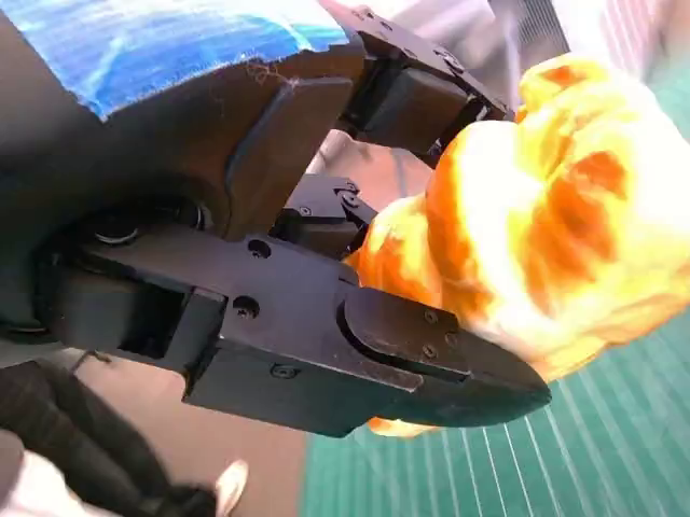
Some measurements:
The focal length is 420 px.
What distance is pixel <634, 430> from the camera at? In mm, please.
147
What distance separates pixel <524, 291> from the camera? In mm, please.
89
Depth of pixel <657, 376> from the viewer? In mm, please.
155
Is the camera closer to pixel <602, 376> than to pixel <524, 299>? (Y/N)
N.
